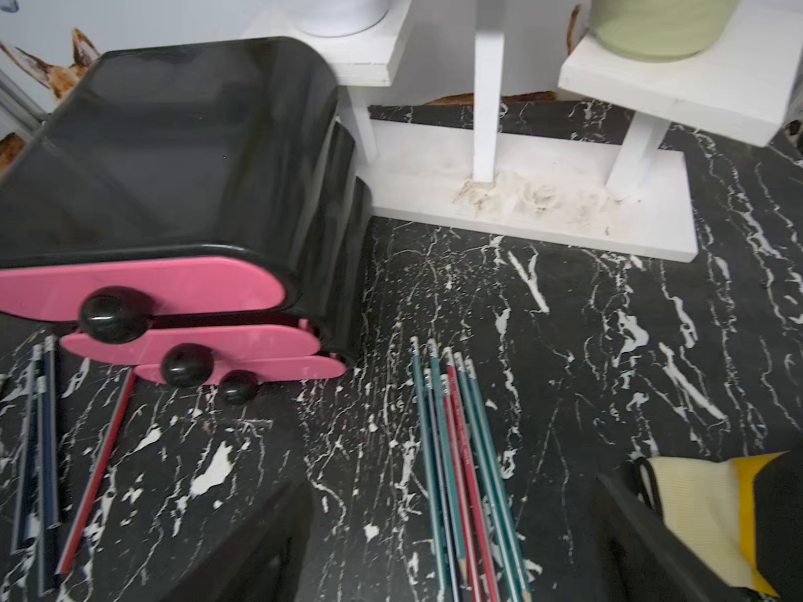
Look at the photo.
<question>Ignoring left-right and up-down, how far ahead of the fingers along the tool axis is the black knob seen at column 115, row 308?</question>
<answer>10.0 centimeters.</answer>
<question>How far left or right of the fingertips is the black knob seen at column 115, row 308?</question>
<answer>Left by 18.4 centimeters.</answer>
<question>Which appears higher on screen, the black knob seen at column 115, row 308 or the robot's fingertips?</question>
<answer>The black knob seen at column 115, row 308.</answer>
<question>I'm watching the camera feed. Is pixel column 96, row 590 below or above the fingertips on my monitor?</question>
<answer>Below.</answer>
